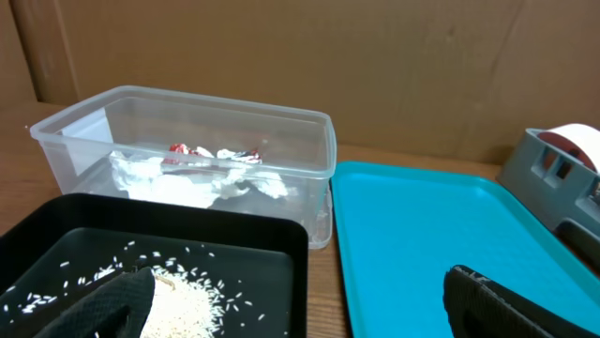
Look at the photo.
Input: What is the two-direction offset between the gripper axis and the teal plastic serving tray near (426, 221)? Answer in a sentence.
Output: It's 17.8 cm right and 18.5 cm down.
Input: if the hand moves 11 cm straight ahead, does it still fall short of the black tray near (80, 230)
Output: Yes.
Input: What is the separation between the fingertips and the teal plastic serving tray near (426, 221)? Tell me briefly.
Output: About 38.7 cm.
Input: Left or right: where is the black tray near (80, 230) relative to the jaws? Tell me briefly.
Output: Left, I think.
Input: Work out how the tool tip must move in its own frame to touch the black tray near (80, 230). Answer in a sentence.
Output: It's 24.3 cm left, 13.2 cm down and 19.6 cm forward in the gripper's frame.
